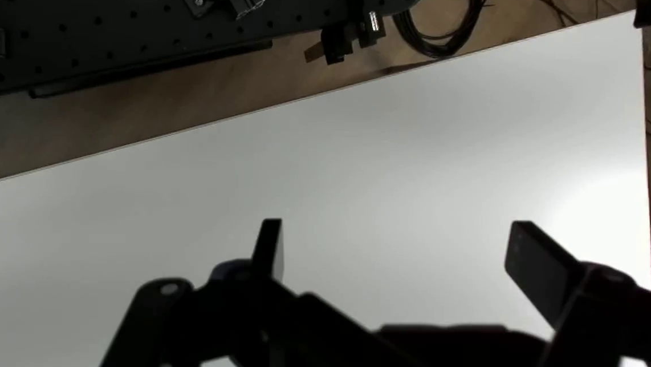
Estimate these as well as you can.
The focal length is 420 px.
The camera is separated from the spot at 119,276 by 44 cm.
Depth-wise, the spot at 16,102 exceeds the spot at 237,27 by 68 cm.
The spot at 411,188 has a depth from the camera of 52 cm.
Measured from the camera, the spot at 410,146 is 51 cm away.
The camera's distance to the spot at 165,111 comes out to 120 cm.
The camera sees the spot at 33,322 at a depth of 42 cm.
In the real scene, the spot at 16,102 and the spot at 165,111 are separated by 37 cm, point to point.
